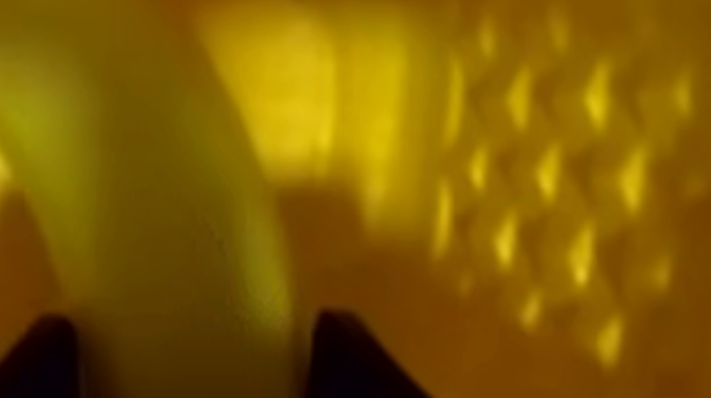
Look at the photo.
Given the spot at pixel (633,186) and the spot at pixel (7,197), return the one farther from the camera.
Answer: The spot at pixel (7,197)
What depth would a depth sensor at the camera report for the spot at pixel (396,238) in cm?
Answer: 19.9 cm
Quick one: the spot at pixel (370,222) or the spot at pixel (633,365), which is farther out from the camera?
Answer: The spot at pixel (370,222)
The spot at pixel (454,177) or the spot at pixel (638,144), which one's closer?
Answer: The spot at pixel (638,144)
